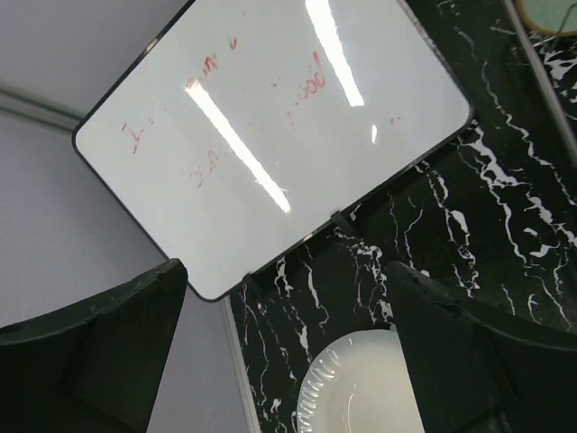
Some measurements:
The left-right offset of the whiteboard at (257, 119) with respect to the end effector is 3.8 centimetres left.
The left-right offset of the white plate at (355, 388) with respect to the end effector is 7.6 centimetres right.
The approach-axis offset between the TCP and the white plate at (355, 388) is 3.0 centimetres.
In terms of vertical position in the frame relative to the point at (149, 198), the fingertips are further down.
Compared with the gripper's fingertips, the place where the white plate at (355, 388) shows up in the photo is lower.
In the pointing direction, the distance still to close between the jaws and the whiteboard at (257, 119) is 27.3 centimetres.
